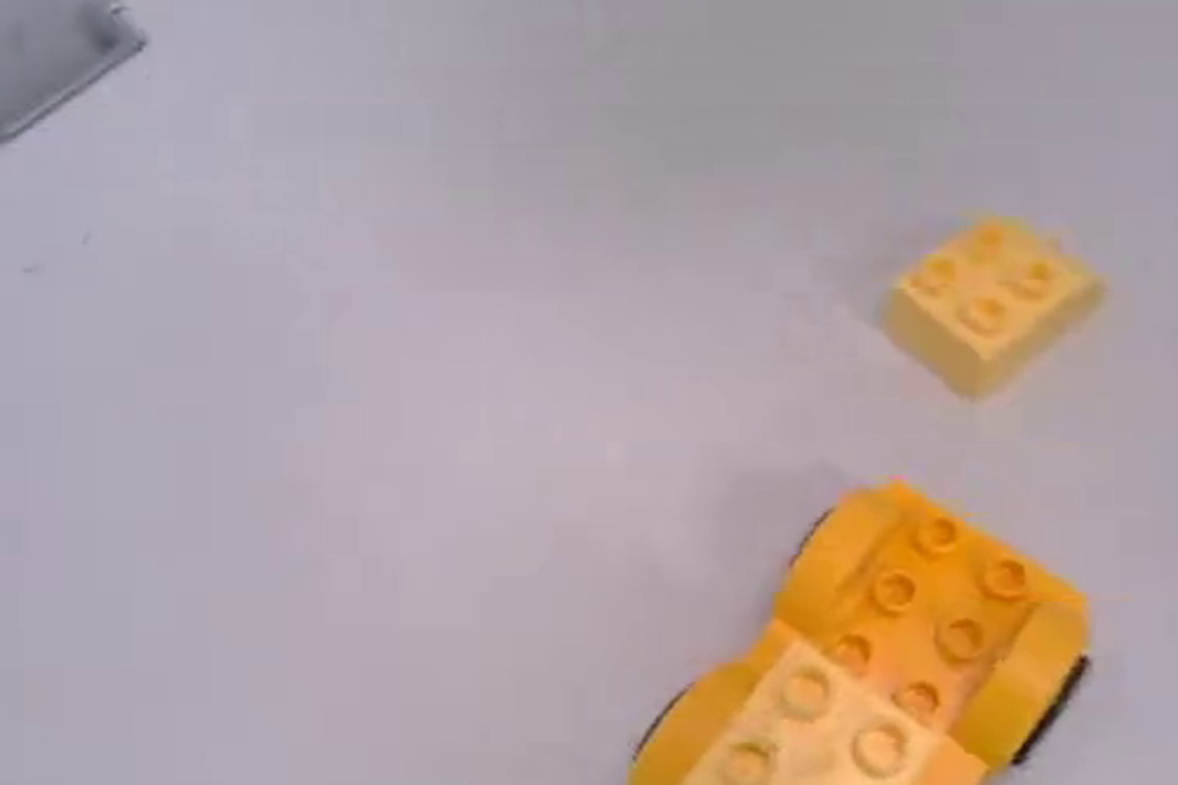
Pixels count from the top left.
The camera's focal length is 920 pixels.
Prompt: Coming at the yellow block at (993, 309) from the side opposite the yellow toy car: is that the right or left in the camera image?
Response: Right.

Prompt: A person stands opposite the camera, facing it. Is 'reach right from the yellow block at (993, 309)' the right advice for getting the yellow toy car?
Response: Yes.

